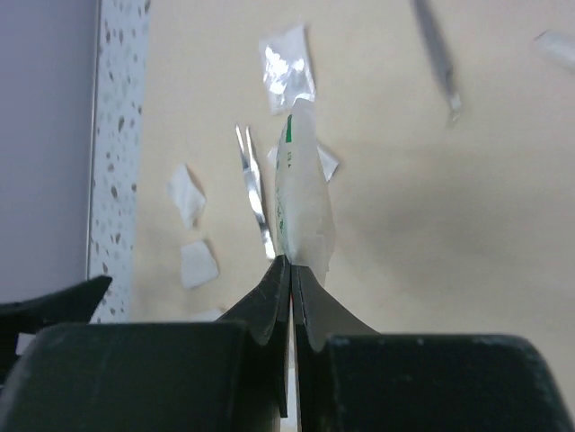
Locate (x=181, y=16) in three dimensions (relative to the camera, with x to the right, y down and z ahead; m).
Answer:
(-0.132, -0.240, 0.410)

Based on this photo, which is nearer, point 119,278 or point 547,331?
point 547,331

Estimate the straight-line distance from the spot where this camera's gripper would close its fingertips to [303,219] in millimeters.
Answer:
24

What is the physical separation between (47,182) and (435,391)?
724 millimetres

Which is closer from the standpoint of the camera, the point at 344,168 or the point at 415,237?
the point at 415,237

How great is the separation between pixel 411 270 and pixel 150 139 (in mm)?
370

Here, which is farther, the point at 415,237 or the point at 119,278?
the point at 119,278

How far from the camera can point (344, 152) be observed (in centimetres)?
28.9

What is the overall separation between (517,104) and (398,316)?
0.163 m

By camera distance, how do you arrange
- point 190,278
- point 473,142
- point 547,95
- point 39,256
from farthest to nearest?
point 39,256 → point 190,278 → point 473,142 → point 547,95

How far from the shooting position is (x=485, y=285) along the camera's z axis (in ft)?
0.753

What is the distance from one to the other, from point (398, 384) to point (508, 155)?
23.2 centimetres

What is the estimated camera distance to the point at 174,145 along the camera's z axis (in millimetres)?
428

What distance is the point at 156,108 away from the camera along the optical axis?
1.474ft

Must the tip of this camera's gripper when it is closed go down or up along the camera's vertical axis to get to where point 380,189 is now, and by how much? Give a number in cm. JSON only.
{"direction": "up", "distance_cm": 4.3}

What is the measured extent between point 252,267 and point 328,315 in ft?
0.918

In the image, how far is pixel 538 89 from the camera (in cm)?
20.7

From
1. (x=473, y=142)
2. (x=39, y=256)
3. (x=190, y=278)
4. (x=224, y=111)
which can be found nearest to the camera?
(x=473, y=142)

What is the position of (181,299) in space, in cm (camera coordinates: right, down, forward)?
(-13.9, 9.5, 43.4)

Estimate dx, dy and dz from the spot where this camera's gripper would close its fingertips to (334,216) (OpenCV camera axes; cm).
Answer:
(3.5, -2.2, 14.8)

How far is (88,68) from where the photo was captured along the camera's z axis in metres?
0.614

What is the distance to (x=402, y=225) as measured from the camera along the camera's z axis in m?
0.262

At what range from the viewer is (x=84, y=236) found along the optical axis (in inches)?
26.31

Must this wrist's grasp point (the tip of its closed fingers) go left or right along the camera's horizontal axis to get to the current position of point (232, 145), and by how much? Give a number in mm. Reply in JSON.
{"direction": "left", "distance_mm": 63}

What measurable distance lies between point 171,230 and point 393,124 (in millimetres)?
302

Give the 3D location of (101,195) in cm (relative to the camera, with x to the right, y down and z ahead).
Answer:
(-31.1, -4.2, 56.3)

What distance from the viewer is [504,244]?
22.2 cm
